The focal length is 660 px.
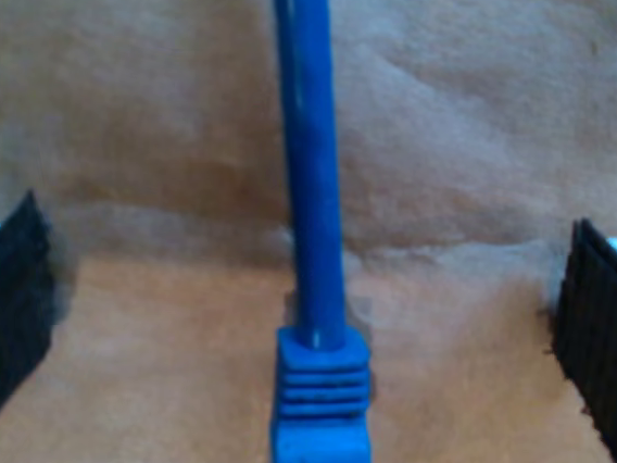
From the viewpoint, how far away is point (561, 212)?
95 mm

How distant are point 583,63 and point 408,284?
39 mm

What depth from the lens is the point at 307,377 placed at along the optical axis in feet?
0.285

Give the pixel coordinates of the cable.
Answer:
(312,195)

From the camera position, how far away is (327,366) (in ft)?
0.284

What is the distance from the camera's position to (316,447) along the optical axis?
0.287ft

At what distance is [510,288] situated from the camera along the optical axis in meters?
0.098

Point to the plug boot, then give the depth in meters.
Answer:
[322,413], 0.089 meters

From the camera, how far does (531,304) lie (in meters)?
0.098

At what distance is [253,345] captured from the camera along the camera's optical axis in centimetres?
9.9

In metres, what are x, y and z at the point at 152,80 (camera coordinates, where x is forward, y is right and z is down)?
(0.086, -0.020, -0.019)

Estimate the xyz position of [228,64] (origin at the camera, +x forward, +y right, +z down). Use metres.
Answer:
(0.086, -0.010, -0.021)

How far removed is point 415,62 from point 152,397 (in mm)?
62

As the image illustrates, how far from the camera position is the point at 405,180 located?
3.55 inches
